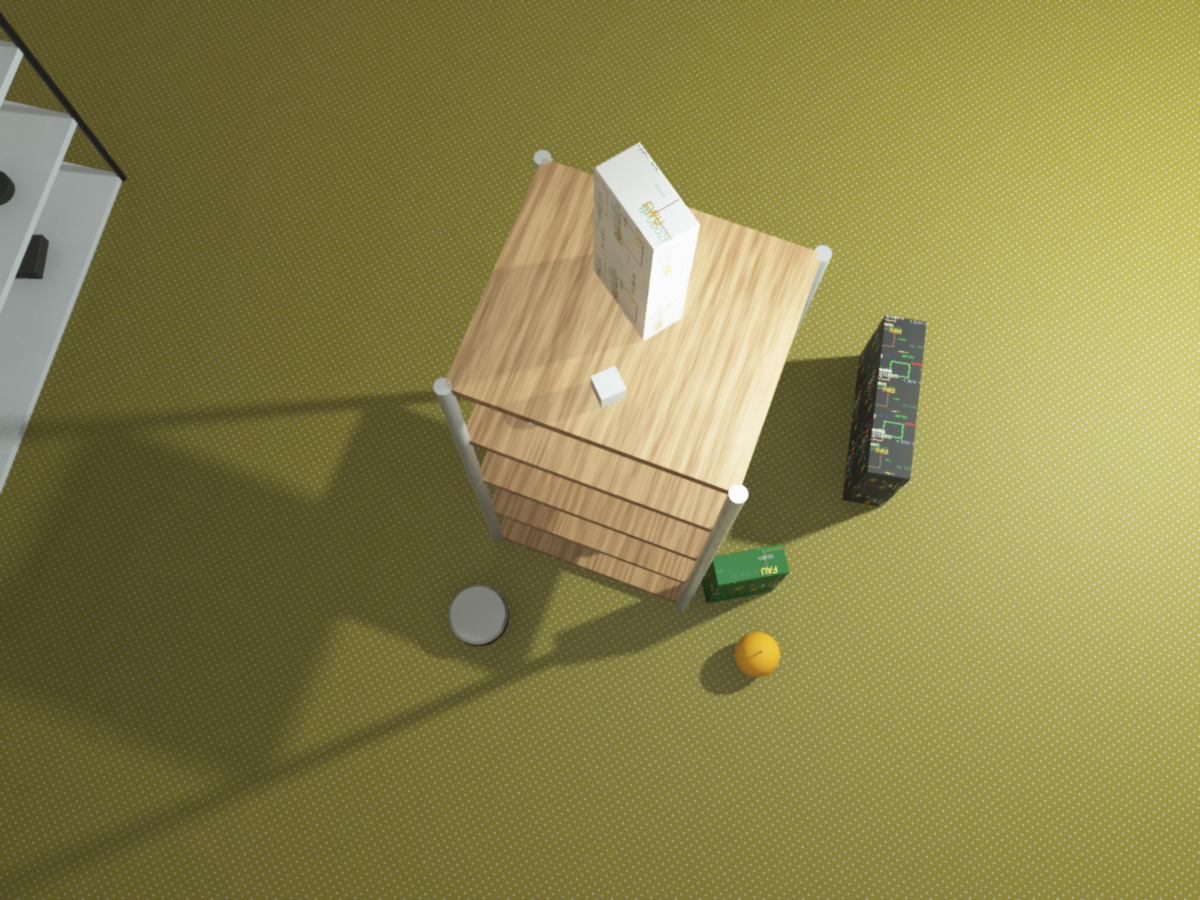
### For this photo, is the spot at (x=1069, y=893) or the cube @ (x=608, y=387) closer to the camera?
the cube @ (x=608, y=387)

### checking depth order, the box @ (x=642, y=240) or the spot at (x=861, y=400) nearer the camera?
the box @ (x=642, y=240)

### So which is further, the spot at (x=180, y=359) or the spot at (x=684, y=493)?
the spot at (x=180, y=359)

### depth from camera for the spot at (x=472, y=661)
Measure in cm. Roughly is fine. Spell it out.
one hundred sixty-four centimetres

### How far back from the lens is the spot at (x=547, y=449) (cm)? Roughly is fine. Spell it out.
one hundred twenty-one centimetres

### Tell me how far into the scene the spot at (x=619, y=428) sits, measured from the camera. Measure in cm. Roughly is fine. Spell it out.
one hundred four centimetres

### How far are the box @ (x=642, y=240) and the cube @ (x=608, y=387) from each other (cm)? Roughly is fine. Spell it out.
seventeen centimetres

### what is distance between the spot at (x=619, y=428) and the spot at (x=684, y=493)
Measure in cm. Roughly is fine. Spell it out.
eighteen centimetres

